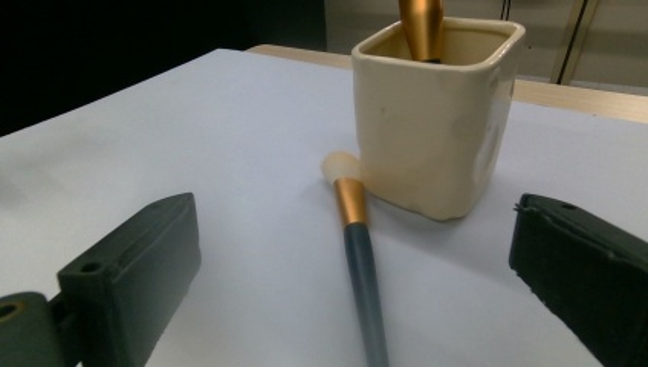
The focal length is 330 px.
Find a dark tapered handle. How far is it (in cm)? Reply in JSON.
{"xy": [356, 233], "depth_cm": 20.9}
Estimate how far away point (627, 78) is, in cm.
113.2
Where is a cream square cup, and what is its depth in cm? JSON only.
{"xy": [433, 107], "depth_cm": 17.3}
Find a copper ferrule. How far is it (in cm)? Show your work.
Location: (349, 188)
Endpoints: (338, 202), (362, 199)
Apparent size = sqrt((362 - 338)**2 + (202 - 199)**2) = 24 px
Real size ~ 1.7 cm
Depth = focal length * real size / apparent size = 330 * 1.7 / 24 = 23.4 cm
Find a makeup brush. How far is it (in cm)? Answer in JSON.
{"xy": [341, 164], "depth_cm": 25.8}
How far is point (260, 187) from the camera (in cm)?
28.3
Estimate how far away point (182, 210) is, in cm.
7.9
